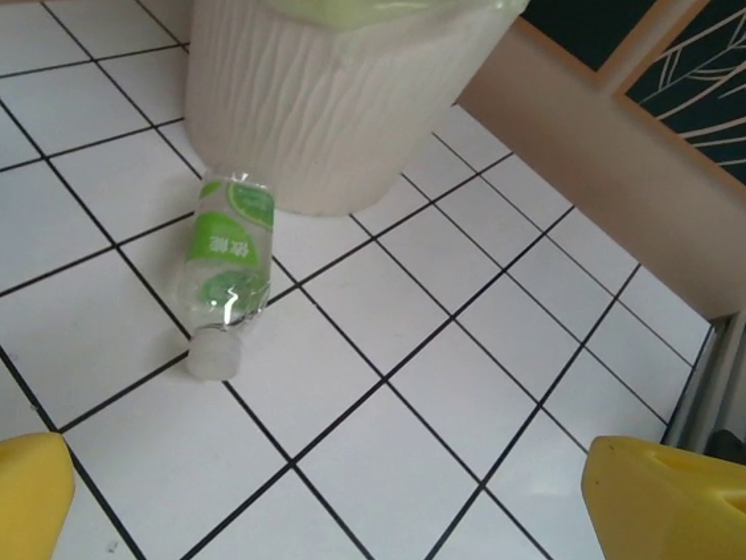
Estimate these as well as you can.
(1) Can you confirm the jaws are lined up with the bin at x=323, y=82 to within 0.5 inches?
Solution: No
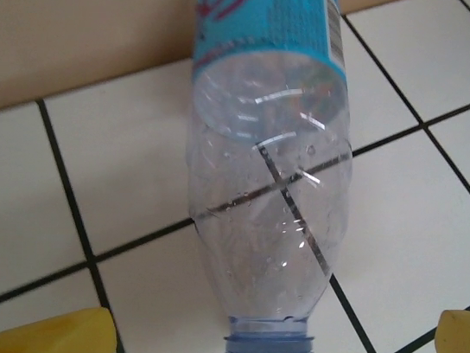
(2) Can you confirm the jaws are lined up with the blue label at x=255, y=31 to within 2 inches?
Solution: No
